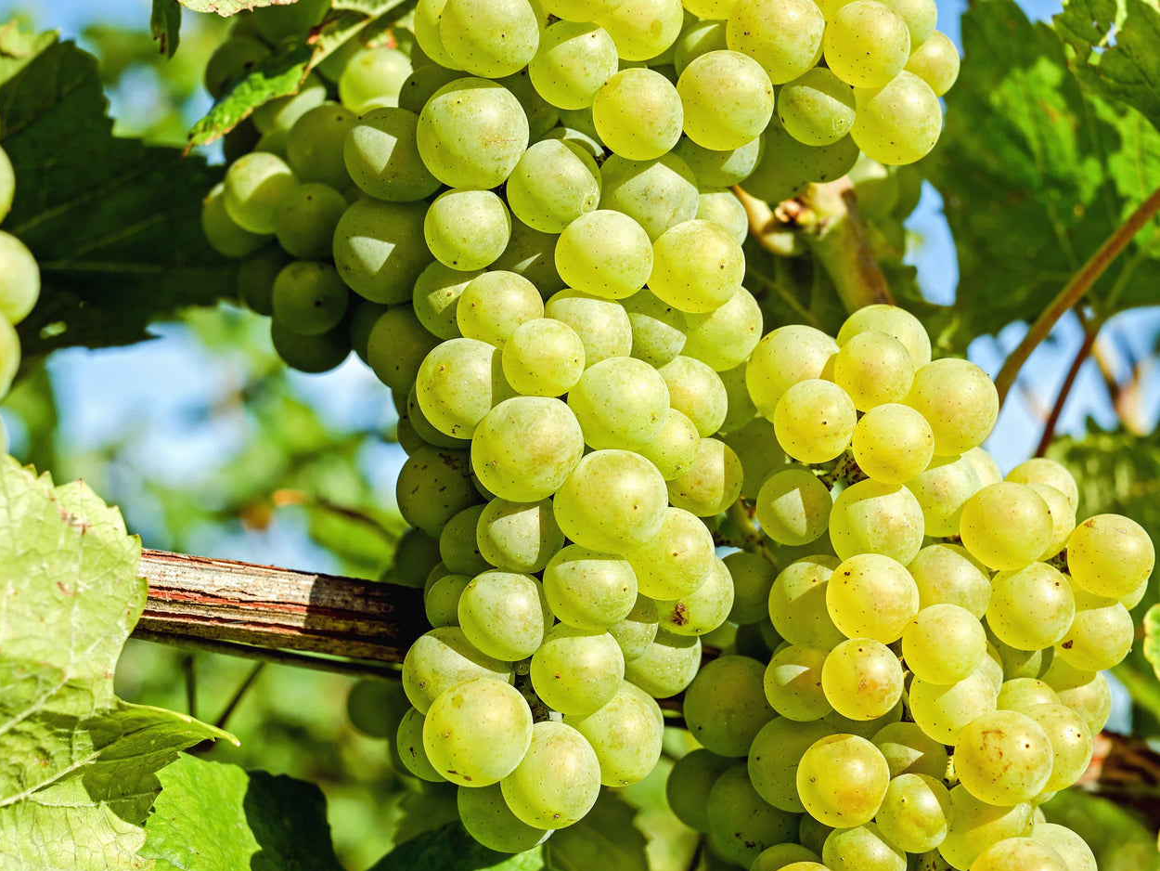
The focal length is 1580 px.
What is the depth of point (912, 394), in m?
0.23
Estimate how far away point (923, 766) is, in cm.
22.0
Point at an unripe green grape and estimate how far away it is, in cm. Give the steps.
Location: (526, 448)
Edges: (482, 484), (572, 412)
Size in the image = √((572 - 482)² + (484 - 412)²) = 115 px
Physical size ≈ 1.5 cm
Depth = focal length × physical size / size in the image = 1580 × 1.5 / 115 = 20.6 cm
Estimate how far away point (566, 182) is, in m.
0.22
